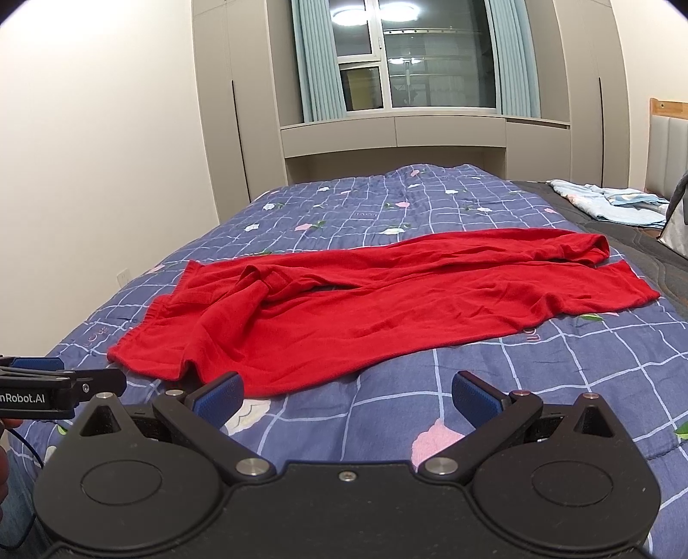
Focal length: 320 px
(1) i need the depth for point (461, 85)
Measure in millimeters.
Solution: 2096
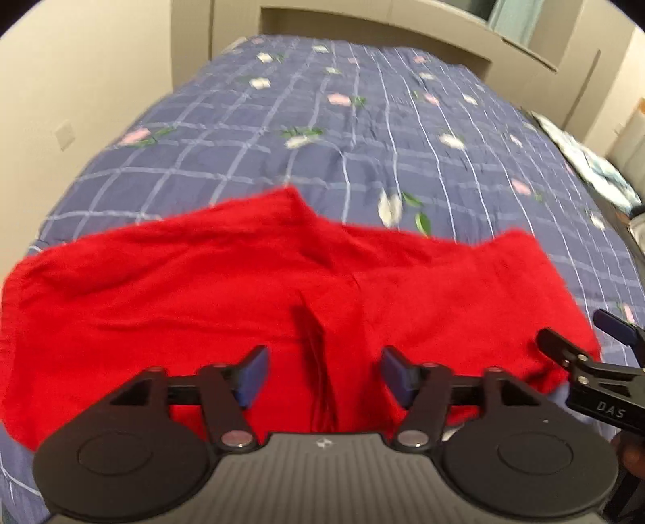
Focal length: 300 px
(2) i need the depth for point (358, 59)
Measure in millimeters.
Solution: 764
